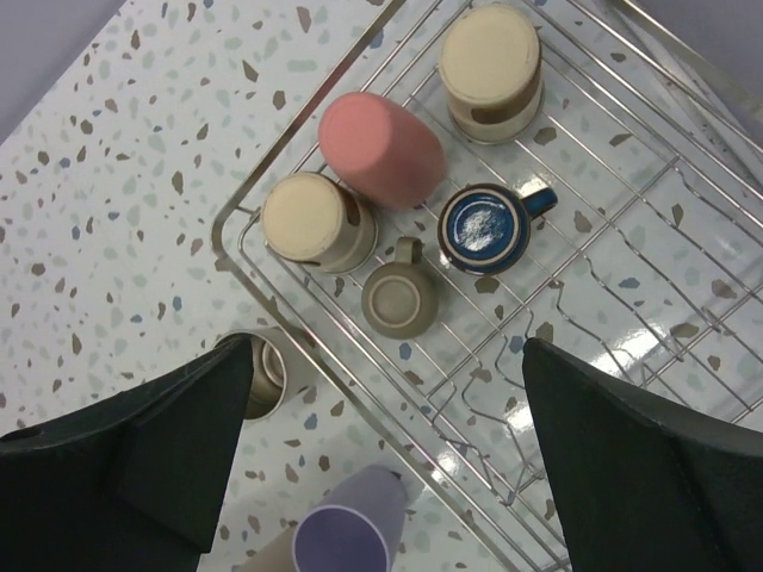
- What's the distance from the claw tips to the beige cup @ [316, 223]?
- The beige cup @ [316, 223] lies roughly 8.0 in from the fingertips.
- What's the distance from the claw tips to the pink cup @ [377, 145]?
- The pink cup @ [377, 145] lies roughly 7.3 in from the fingertips.
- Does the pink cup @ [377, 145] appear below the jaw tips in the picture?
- No.
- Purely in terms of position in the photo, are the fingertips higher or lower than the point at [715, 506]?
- The fingertips are higher in the photo.
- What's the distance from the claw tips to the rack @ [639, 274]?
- The rack @ [639, 274] lies roughly 12.3 in from the fingertips.
